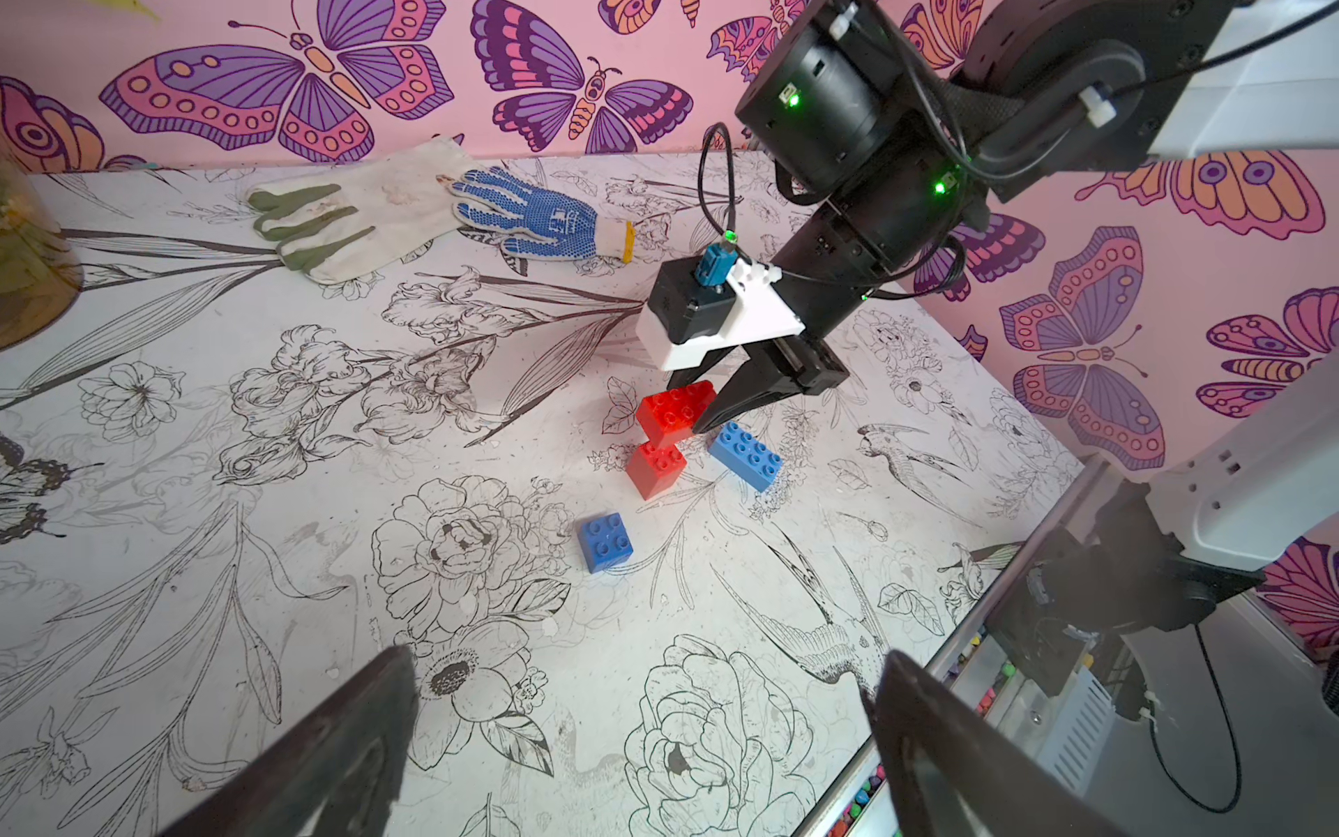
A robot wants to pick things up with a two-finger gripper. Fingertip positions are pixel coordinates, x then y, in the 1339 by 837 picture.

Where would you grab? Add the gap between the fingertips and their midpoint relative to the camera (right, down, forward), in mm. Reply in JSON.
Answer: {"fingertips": [[570, 555], [637, 536]], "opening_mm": 55, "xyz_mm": [-38, 98, 366]}

